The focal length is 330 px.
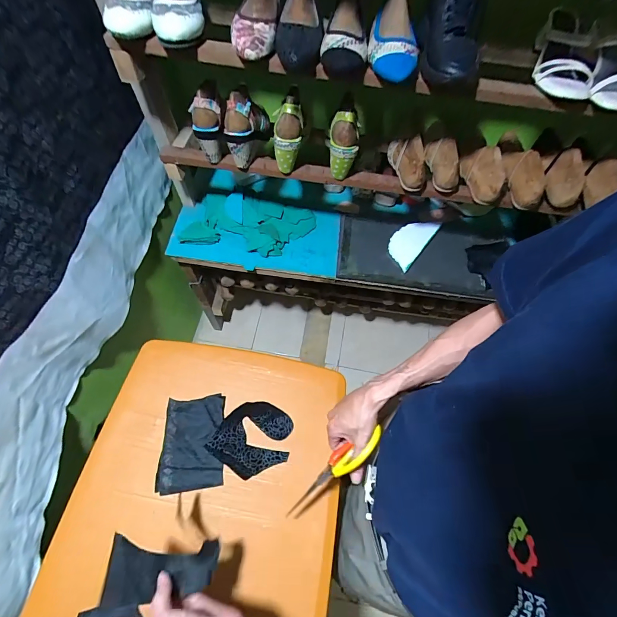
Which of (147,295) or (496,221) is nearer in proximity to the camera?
(496,221)

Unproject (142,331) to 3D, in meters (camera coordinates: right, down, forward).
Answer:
(-0.701, 0.097, 1.402)

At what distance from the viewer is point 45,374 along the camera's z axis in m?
0.695

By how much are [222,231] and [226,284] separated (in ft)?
0.795

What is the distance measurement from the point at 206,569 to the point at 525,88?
3.133ft

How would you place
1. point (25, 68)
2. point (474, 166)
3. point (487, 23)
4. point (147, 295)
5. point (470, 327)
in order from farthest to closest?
point (147, 295)
point (474, 166)
point (487, 23)
point (25, 68)
point (470, 327)

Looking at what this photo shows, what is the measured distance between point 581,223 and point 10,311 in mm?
803

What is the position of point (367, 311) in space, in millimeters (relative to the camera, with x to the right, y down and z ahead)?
(248, 11, 1406)

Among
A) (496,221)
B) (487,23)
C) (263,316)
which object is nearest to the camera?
(487,23)

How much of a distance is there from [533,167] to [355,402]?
2.288ft

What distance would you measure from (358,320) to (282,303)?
385 mm

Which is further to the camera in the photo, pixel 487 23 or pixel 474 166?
pixel 474 166

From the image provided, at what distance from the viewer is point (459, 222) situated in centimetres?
112.9

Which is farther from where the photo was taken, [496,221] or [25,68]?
[496,221]

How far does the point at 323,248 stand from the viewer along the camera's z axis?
41.38 inches

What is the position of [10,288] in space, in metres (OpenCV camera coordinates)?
(-0.498, -0.033, 0.556)

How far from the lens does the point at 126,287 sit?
886 millimetres

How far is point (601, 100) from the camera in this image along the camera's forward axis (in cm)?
60.7

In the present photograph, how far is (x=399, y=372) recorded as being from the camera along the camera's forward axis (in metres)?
0.512

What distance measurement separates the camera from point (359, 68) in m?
0.600

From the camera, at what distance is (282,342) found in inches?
61.75

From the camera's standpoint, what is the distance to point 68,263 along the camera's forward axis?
2.194ft

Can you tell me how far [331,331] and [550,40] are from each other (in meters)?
1.218
